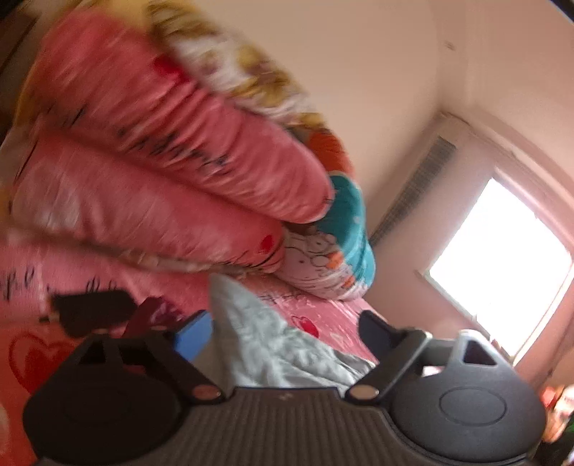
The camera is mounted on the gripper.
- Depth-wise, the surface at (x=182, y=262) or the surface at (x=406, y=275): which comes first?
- the surface at (x=182, y=262)
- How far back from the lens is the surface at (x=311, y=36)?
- about 850 millimetres
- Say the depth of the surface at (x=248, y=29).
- about 698 millimetres
